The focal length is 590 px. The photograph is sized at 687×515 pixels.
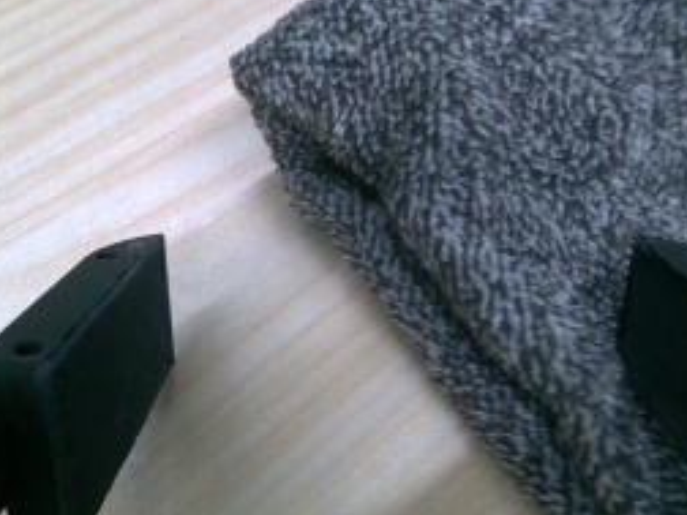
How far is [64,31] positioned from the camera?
13.2cm

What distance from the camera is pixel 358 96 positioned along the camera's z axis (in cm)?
9.1

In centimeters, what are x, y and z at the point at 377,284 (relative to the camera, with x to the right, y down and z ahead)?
(0.6, 0.4, 9.9)

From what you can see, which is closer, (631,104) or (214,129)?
(631,104)

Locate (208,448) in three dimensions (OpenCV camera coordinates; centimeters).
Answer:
(-2.3, 3.2, 10.2)

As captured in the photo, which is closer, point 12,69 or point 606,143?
point 606,143

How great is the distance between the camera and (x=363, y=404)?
105 millimetres

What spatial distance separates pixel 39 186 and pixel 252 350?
0.055 m

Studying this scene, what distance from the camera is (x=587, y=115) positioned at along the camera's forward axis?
10.0 cm

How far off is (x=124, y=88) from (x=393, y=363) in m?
0.082

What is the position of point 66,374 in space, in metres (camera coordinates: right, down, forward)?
(-0.029, 0.012, 0.063)

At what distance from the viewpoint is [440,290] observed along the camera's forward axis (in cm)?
9.5

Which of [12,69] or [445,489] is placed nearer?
[445,489]

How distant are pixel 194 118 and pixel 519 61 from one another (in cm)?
6.7

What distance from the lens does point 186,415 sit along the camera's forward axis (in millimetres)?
103

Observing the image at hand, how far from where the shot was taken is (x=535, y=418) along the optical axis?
8.9 centimetres

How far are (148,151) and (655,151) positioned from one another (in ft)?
0.318

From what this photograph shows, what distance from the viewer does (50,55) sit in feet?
0.426

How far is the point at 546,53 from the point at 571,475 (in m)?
0.068

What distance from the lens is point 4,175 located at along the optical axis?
119mm

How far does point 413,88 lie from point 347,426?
0.058 metres
